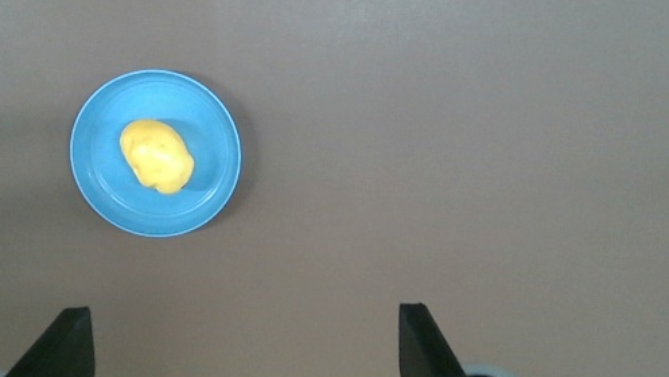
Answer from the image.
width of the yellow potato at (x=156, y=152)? 62mm.
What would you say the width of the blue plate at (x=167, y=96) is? 197mm.
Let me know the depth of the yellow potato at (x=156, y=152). 570mm.
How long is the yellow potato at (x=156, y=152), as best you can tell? 90mm.
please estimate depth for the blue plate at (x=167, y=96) 608mm.
